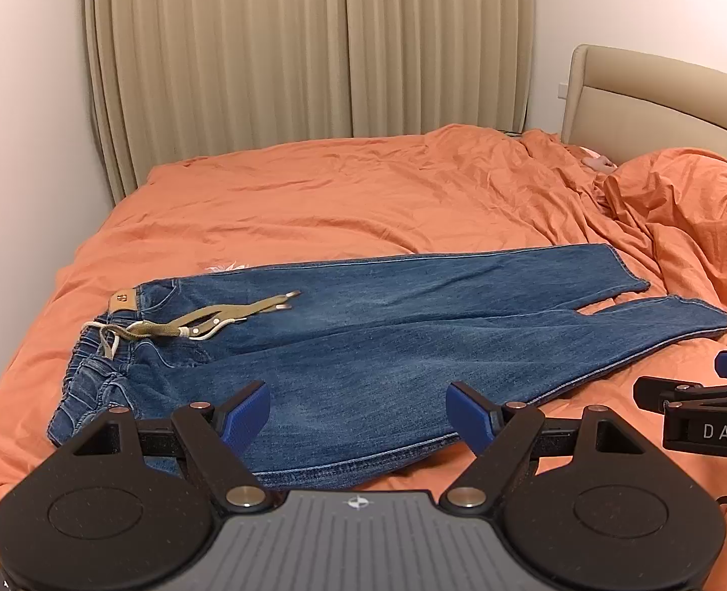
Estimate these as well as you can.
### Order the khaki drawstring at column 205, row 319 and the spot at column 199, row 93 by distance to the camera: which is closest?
khaki drawstring at column 205, row 319

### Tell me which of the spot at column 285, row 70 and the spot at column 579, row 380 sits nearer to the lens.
spot at column 579, row 380

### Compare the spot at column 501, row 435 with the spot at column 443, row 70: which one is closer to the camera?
spot at column 501, row 435

